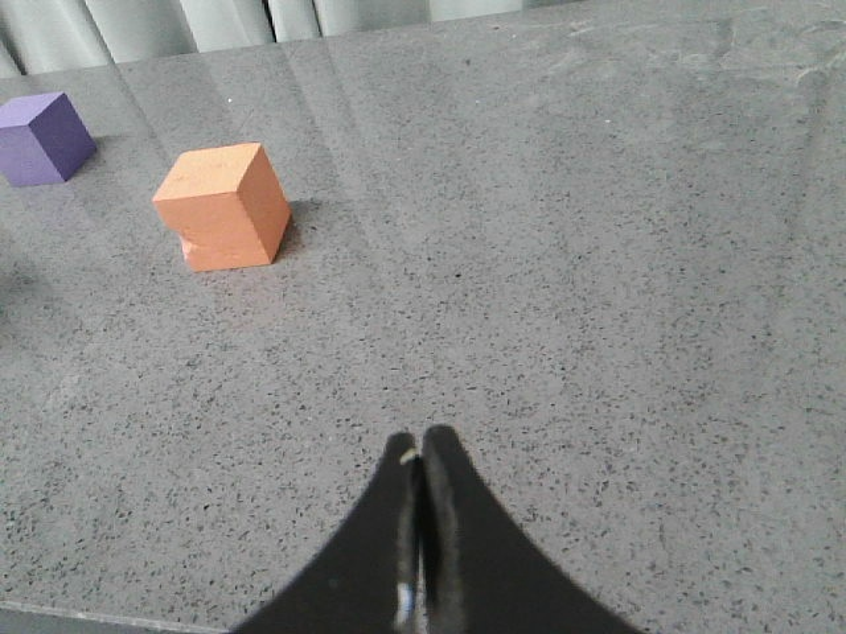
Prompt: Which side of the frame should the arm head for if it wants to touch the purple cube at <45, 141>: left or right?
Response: left

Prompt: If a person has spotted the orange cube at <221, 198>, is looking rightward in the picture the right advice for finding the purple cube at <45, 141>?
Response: no

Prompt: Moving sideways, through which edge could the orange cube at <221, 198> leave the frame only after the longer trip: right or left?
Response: right

